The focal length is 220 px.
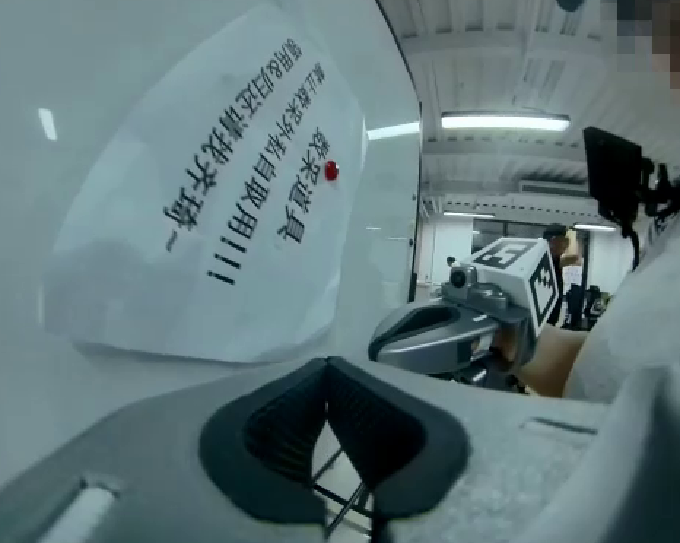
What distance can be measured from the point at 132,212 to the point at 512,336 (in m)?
0.281

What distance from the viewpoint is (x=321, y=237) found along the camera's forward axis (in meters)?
0.210

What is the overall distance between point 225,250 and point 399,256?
0.415m

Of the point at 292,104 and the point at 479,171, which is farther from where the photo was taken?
the point at 479,171

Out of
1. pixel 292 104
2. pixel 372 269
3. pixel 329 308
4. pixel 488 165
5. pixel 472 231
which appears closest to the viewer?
pixel 292 104

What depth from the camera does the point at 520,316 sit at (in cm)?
16.0

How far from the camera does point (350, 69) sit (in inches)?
8.58

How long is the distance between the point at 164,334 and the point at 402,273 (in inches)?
19.47

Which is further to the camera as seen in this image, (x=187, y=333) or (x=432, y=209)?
(x=432, y=209)

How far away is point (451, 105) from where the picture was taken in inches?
75.62

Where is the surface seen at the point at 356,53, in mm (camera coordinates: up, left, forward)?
(305, -27, 227)

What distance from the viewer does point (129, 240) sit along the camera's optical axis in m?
0.076

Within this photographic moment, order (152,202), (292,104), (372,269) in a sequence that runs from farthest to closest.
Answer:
1. (372,269)
2. (292,104)
3. (152,202)

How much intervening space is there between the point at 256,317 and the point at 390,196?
0.331 m

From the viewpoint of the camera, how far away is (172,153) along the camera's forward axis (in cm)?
8.7

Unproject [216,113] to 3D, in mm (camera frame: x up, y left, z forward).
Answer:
(94, 73, 101)

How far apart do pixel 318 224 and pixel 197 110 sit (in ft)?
0.444

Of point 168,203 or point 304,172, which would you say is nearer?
point 168,203

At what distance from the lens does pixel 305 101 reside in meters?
0.163

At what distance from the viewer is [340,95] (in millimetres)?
207

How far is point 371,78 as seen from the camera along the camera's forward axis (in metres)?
0.271

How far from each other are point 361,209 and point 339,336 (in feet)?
0.543

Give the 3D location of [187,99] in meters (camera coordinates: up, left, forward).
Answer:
(0.093, 0.083, 0.084)
